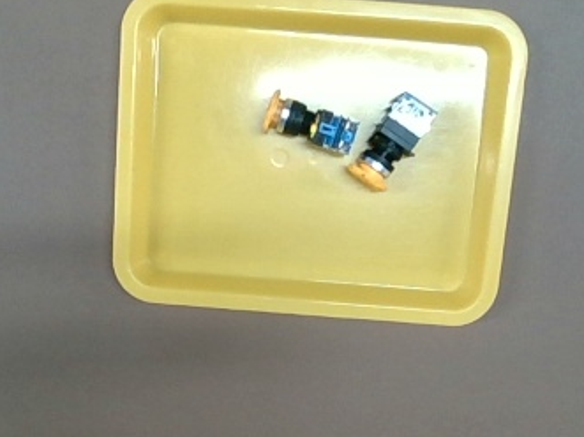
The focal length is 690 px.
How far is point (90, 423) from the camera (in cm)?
64.0
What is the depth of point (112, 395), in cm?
63.5
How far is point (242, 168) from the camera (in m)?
0.599
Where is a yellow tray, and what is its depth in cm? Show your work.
Pixel: (239, 215)
Edge pixels: (119, 141), (513, 171)
Size in the image = √((513 − 119)² + (171 − 141)²) = 395 px
True size ≈ 33.0 cm
Depth = focal length × true size / size in the image = 690 × 33.0 / 395 = 57.6 cm
